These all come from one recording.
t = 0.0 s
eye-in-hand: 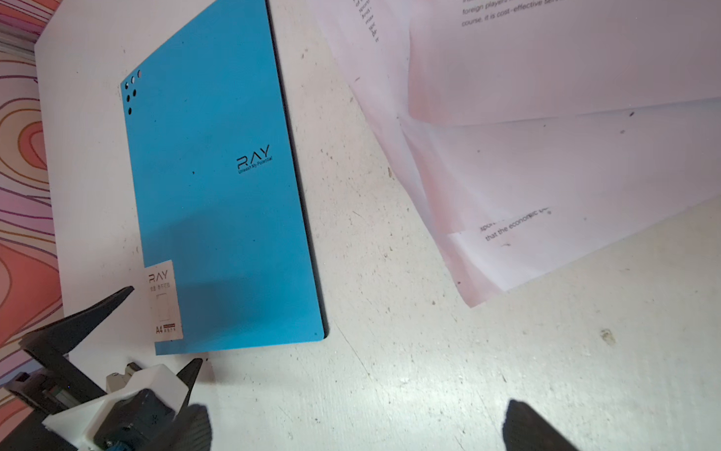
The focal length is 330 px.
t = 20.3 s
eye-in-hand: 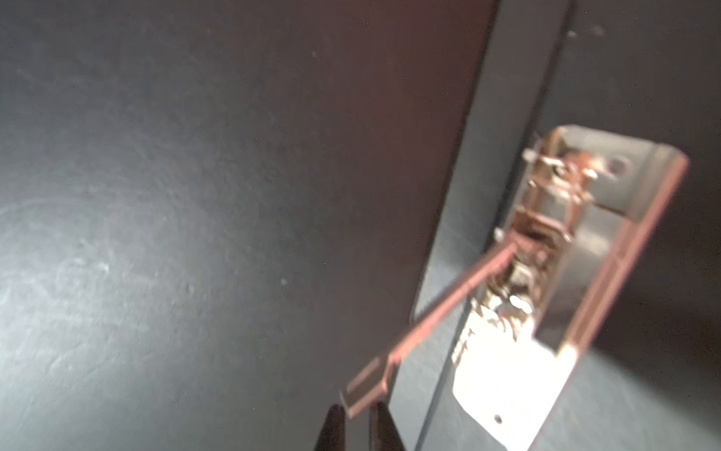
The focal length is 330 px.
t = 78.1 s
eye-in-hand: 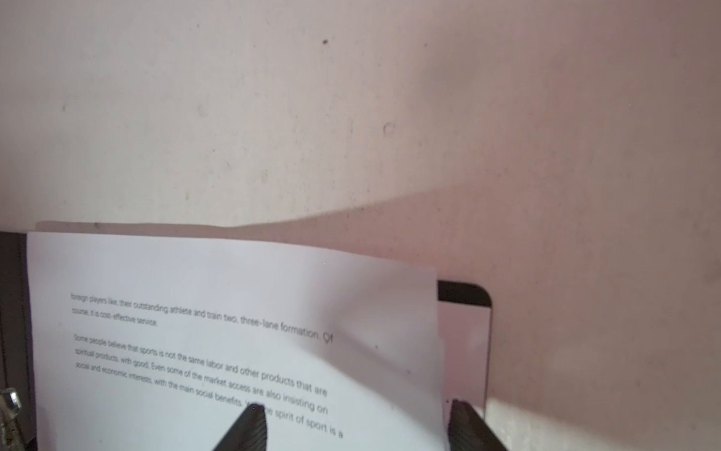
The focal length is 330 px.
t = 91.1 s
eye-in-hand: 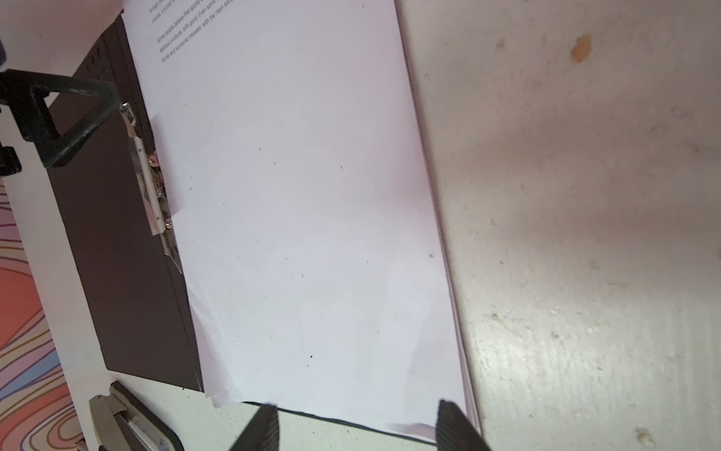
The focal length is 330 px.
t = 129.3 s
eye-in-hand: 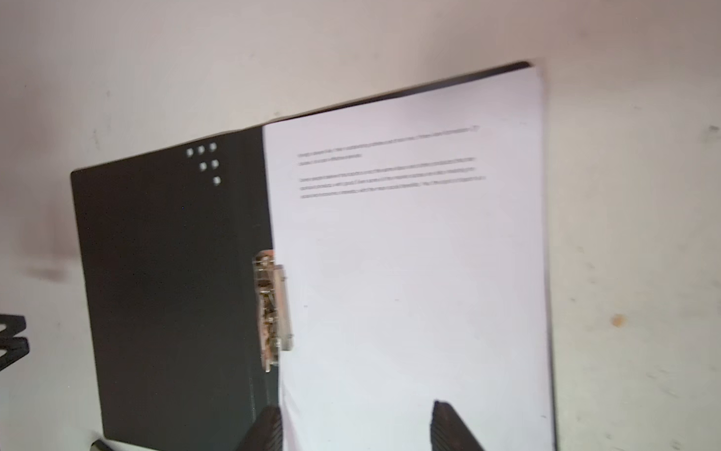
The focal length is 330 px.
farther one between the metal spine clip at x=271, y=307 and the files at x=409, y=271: the metal spine clip
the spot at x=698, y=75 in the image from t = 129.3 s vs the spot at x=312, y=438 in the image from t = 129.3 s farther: the spot at x=312, y=438 in the image from t = 129.3 s
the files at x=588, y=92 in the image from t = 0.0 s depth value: 175 millimetres
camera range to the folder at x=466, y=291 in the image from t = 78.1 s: 104 millimetres
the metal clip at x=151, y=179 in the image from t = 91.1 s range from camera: 269 millimetres
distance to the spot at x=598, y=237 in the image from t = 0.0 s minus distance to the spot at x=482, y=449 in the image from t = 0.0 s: -33 millimetres
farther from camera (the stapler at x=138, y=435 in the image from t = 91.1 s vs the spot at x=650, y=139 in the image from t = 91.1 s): the stapler at x=138, y=435 in the image from t = 91.1 s
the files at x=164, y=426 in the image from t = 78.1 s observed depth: 146 millimetres
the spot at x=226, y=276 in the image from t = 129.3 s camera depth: 314 millimetres
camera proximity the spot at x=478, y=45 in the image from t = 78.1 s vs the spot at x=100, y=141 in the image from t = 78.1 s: the spot at x=478, y=45 in the image from t = 78.1 s
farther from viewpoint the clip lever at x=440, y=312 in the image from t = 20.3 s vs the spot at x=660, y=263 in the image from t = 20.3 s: the clip lever at x=440, y=312 in the image from t = 20.3 s
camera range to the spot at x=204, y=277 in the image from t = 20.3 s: 121 millimetres
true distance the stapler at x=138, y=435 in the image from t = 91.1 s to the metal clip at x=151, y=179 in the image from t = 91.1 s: 292 millimetres
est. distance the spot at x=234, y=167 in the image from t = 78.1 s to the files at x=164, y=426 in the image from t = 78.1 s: 115 millimetres
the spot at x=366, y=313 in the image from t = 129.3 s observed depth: 267 millimetres
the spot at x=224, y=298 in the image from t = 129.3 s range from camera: 316 millimetres
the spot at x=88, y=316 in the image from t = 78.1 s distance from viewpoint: 157 millimetres
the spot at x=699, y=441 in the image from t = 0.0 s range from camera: 155 millimetres
